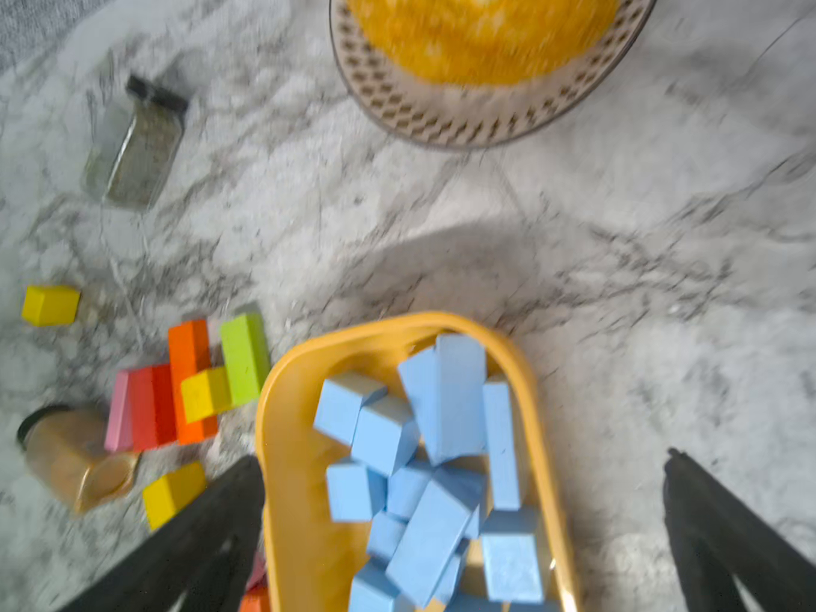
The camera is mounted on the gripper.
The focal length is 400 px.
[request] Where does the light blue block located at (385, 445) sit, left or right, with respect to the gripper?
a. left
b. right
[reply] a
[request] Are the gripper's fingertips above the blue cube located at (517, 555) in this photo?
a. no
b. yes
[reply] b
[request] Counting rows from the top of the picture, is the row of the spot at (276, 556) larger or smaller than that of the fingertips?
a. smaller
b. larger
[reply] b
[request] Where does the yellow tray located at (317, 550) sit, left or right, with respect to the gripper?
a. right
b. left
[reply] b
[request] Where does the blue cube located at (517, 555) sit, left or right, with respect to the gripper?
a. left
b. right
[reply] b
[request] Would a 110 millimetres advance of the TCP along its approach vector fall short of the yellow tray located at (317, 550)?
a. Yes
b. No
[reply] b
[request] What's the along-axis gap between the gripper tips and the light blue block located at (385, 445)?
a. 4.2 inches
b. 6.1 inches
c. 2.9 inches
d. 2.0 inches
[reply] a
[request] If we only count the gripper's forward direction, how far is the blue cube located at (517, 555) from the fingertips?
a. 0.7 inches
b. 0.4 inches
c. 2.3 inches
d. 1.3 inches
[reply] c
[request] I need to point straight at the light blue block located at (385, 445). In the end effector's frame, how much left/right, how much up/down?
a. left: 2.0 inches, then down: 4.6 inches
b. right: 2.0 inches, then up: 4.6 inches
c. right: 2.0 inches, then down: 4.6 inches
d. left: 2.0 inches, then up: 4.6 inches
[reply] a
